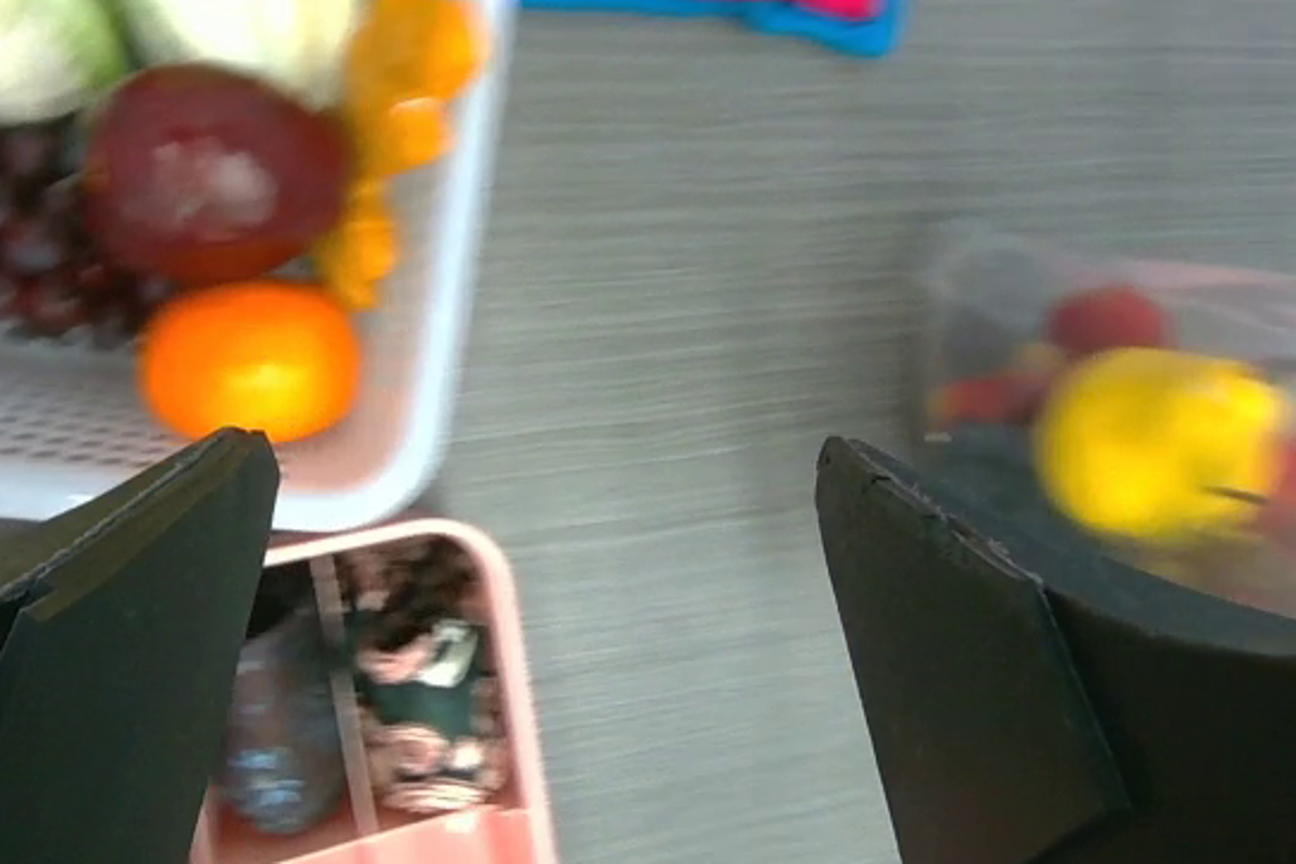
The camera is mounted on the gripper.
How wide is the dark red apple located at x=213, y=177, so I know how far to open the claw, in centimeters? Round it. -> 8 centimeters
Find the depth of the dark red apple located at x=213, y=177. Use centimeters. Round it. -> 29 centimeters
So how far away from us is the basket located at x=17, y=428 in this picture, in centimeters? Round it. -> 32 centimeters
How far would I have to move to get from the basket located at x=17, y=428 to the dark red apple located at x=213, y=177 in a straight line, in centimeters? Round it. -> 12 centimeters
